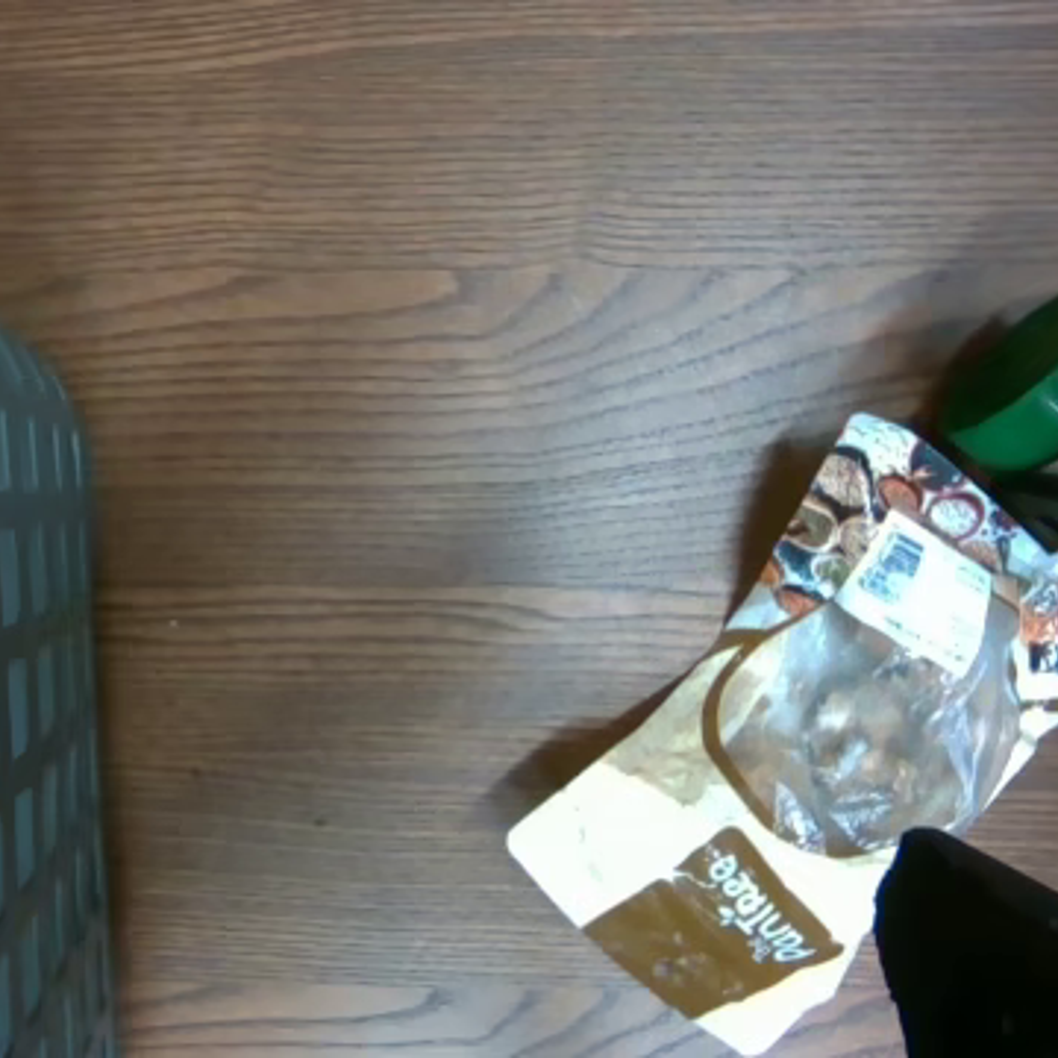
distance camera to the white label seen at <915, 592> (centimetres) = 32.0
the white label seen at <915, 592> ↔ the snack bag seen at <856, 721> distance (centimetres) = 5.1
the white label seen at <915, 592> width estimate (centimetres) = 4.7
